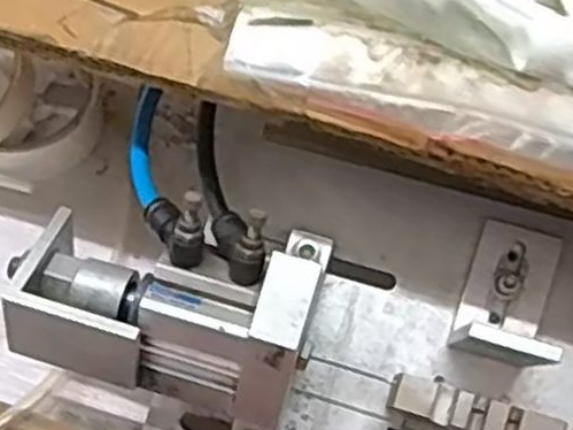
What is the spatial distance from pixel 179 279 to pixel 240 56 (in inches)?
3.64

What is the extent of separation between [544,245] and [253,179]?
13.8 cm

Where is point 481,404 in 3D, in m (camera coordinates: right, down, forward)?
(0.082, 0.080, 0.373)

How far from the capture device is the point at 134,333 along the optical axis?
35.4 centimetres

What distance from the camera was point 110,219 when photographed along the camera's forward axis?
483 mm

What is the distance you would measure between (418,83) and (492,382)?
0.490 ft

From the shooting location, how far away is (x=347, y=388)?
40.7cm

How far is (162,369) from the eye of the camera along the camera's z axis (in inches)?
14.55

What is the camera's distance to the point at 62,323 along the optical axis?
14.20 inches

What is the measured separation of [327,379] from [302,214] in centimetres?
8.0

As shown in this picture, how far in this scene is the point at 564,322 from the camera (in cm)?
41.0

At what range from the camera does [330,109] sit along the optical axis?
1.128 feet

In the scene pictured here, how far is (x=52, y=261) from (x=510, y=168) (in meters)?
0.199

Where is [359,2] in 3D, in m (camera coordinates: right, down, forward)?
(0.028, -0.082, 0.365)

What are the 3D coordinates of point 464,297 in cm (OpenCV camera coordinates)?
(8.0, 3.9, 40.9)

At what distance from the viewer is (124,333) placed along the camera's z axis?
35.4 cm

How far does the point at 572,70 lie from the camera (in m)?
0.341
